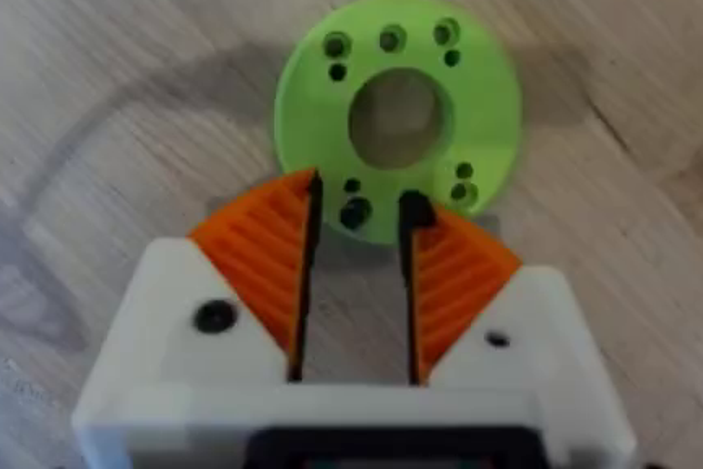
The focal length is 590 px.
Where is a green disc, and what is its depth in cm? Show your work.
Position in the image: (396, 31)
Edges: (277, 155), (516, 74)
Span in the image = √((516 - 277)² + (155 - 74)²) = 252 px
Physical span ≈ 8.9 cm
Depth = focal length × physical span / span in the image = 590 × 8.9 / 252 = 20.8 cm
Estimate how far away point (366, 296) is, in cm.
23.2
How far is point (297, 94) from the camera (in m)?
0.202
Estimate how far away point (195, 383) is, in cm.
11.6
